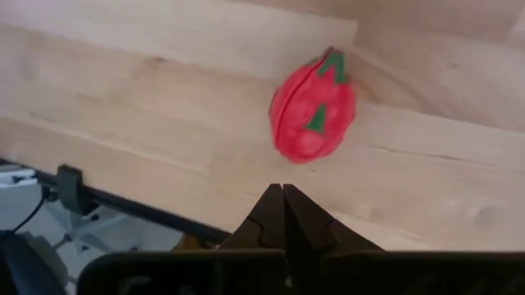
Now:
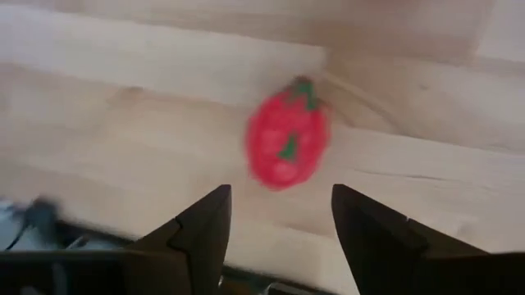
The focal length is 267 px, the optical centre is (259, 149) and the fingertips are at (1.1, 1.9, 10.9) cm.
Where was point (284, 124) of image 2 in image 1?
[313, 96]
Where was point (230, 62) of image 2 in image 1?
[258, 35]
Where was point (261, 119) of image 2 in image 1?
[288, 91]
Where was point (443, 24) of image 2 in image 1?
out of view
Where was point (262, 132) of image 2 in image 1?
[290, 103]
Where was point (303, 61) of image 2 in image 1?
[332, 34]
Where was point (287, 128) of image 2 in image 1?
[316, 100]
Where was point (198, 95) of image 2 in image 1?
[223, 67]
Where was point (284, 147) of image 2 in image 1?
[311, 119]
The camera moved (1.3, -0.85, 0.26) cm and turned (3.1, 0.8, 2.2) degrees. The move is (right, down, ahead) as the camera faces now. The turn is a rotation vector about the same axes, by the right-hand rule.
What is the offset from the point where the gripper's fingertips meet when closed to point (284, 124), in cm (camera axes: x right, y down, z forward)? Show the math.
Same point in image 1: (313, 96)
Lens distortion: small
Corrected for the turn = (313, 96) rotated by (-3.1, -0.8, -2.2) degrees = (307, 109)
Parallax in x = 307 - 284 = 23 px
Pixels from centre = 307 - 259 = 48 px
Depth = (focal length * move right - pixels from centre * move ahead) / parallax = (267 * 1.3 - 48 * 0.26) / 23 = (347.1 - 12.48) / 23 = 334.62 / 23 = 14.5 cm
Right of the camera = (x - centre x) * depth / focal length = (284 - 259) * 14.5 / 267 = 1.4 cm
Down from the camera = (y - centre y) * depth / focal length = (124 - 149) * 14.5 / 267 = -1.4 cm
From the fingertips = (right, down, depth) - fingertips = (1.4, -1.4, 14.5) - (1.1, 1.9, 10.9) = (0.3, -3.3, 3.6) cm
Would closing now pinch that exact spot? no
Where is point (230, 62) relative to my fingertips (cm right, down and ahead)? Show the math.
Same point in image 1: (258, 35)
Lens distortion: small
Corrected for the turn = (258, 35) rotated by (-3.1, -0.8, -2.2) degrees = (250, 52)
Parallax in x = 250 - 230 = 20 px
Pixels from centre = 250 - 259 = -9 px
Depth = (focal length * move right - pixels from centre * move ahead) / parallax = (267 * 1.3 - (-9) * 0.26) / 20 = (347.1 - (-2.34)) / 20 = 349.44 / 20 = 17.5 cm
Right of the camera = (x - centre x) * depth / focal length = (230 - 259) * 17.5 / 267 = -1.9 cm
Down from the camera = (y - centre y) * depth / focal length = (62 - 149) * 17.5 / 267 = -5.7 cm
From the fingertips = (right, down, depth) - fingertips = (-1.9, -5.7, 17.5) - (1.1, 1.9, 10.9) = (-3.0, -7.6, 6.6) cm
Would closing now pinch that exact spot? no
